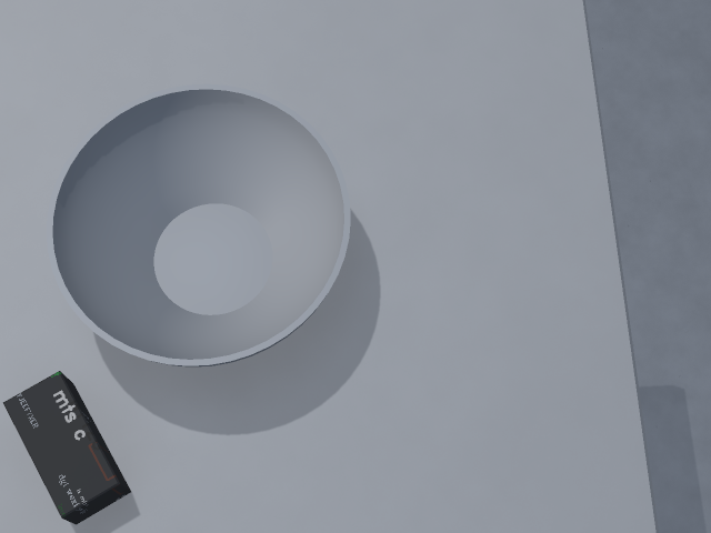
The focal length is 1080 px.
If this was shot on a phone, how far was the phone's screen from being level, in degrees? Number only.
20
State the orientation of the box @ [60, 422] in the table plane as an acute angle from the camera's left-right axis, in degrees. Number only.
59
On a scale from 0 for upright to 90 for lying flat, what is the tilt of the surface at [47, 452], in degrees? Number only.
90
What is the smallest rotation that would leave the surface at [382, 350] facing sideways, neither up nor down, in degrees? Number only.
90
